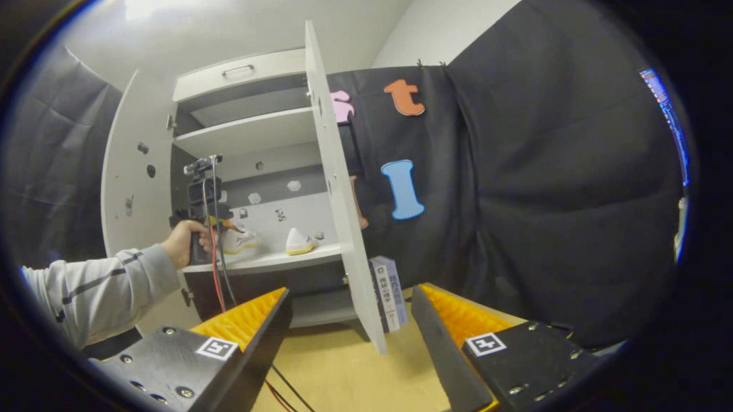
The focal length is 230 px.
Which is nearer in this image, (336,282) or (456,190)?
(336,282)

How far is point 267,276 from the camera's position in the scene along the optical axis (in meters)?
0.77

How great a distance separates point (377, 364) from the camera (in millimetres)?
457

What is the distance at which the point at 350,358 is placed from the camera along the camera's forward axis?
0.50m

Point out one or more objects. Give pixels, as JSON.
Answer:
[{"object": "wooden floor", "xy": [348, 376]}]

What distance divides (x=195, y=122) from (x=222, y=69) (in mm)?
269

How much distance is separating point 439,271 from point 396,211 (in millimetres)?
425

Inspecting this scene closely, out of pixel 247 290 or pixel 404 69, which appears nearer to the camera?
pixel 247 290

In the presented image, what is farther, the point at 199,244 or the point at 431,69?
the point at 431,69

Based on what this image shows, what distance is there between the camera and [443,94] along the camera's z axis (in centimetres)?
115.4

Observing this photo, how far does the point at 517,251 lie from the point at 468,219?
1.090ft

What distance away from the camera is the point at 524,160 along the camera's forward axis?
804 mm

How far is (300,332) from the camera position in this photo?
67.9cm

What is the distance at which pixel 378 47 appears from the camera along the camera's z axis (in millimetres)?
2239

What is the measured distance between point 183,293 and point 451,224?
1148 mm

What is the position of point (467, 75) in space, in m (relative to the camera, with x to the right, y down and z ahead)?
(0.606, -0.840, 1.025)

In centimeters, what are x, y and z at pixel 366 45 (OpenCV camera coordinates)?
(4.9, -224.8, 216.1)

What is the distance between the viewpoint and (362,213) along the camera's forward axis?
1051 mm
